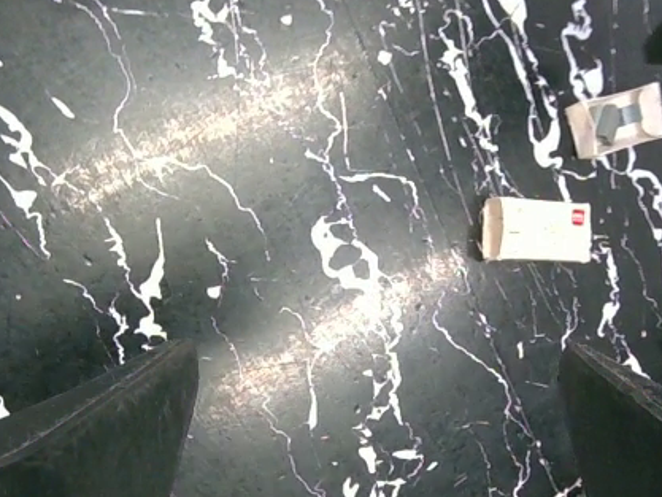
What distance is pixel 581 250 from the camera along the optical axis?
1.029 ft

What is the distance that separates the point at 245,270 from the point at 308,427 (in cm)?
8.0

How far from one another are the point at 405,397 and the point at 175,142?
0.16 metres

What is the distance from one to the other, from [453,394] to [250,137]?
0.16 metres

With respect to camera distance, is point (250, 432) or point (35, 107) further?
point (250, 432)

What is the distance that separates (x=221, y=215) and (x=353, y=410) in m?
0.11

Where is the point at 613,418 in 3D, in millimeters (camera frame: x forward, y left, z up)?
(110, -53, -32)

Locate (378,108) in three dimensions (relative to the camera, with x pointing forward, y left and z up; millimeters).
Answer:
(301, -23, 67)

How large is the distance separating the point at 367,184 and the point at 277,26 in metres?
0.08

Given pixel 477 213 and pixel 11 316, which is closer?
pixel 11 316

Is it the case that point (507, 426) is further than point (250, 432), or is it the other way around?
point (507, 426)

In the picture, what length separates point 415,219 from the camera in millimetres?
307

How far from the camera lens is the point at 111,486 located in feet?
0.35

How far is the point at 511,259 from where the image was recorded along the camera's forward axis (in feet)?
1.02

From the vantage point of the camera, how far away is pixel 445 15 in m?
0.31

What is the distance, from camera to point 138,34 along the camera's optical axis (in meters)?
0.27

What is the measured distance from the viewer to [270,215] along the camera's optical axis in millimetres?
287

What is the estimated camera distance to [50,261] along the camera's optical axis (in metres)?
0.26

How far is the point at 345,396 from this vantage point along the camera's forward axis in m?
0.30

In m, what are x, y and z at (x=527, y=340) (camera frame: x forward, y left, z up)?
(0.327, -0.107, -0.050)

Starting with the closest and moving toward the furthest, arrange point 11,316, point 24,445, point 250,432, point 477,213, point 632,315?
point 24,445 < point 11,316 < point 250,432 < point 477,213 < point 632,315

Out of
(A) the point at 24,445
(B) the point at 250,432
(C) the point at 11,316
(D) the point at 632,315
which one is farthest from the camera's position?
(D) the point at 632,315

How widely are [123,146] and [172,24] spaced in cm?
5.6
